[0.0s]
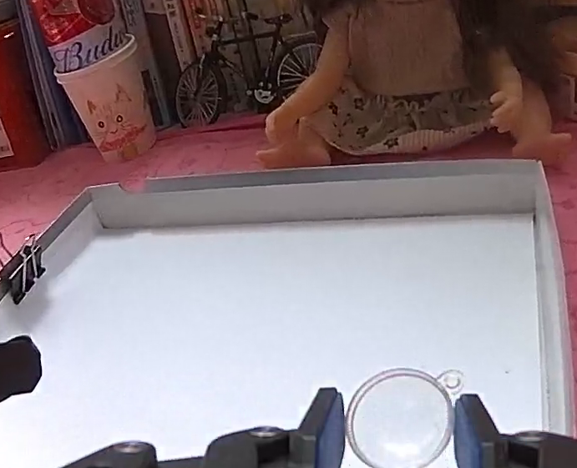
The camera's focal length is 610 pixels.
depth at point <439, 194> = 0.36 m
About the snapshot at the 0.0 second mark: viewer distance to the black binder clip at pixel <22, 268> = 0.36 m
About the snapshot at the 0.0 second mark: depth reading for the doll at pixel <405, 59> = 0.43 m
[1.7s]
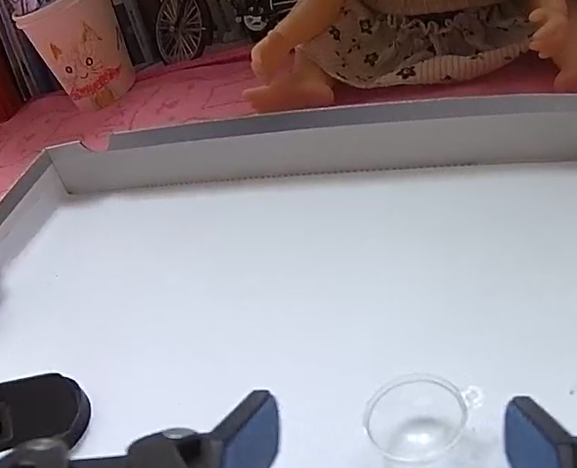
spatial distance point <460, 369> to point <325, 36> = 0.24 m
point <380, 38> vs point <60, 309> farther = point <380, 38>
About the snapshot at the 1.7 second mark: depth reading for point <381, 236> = 0.26 m
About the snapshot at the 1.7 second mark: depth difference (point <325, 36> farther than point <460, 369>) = 0.16 m
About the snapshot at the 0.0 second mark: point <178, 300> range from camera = 0.35 m
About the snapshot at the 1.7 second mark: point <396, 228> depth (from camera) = 0.26 m
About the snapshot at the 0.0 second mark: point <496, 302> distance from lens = 0.29 m
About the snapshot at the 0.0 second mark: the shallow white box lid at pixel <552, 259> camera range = 0.26 m
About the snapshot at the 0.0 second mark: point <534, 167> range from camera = 0.33 m
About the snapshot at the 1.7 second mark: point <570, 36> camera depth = 0.30 m
